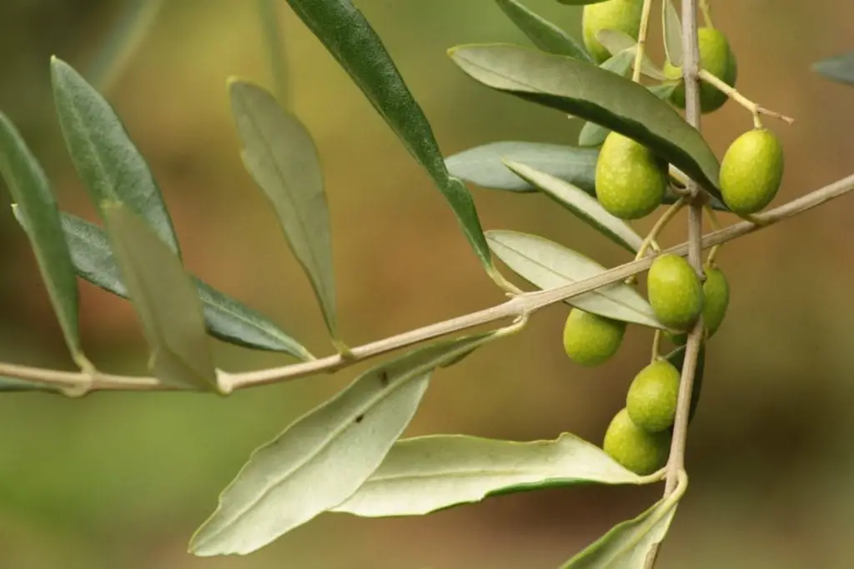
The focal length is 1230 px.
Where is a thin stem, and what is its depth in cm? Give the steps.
Pixel: (743, 100)
Opposite edges: (700, 72), (793, 123)
Apparent size = sqrt((793 - 700)**2 + (123 - 72)**2) = 106 px
Actual size ~ 2.0 cm
Depth = focal length * actual size / apparent size = 1230 * 2.0 / 106 = 23.2 cm
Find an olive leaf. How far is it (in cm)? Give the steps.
Pixel: (476, 471)
Opposite edges: (330, 510), (653, 479)
Apparent size = sqrt((653 - 330)**2 + (510 - 479)**2) = 324 px
Actual size ~ 6.3 cm
Depth = focal length * actual size / apparent size = 1230 * 6.3 / 324 = 23.9 cm
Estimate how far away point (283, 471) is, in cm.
21.9
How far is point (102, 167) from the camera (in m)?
0.22
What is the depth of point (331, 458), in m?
0.22
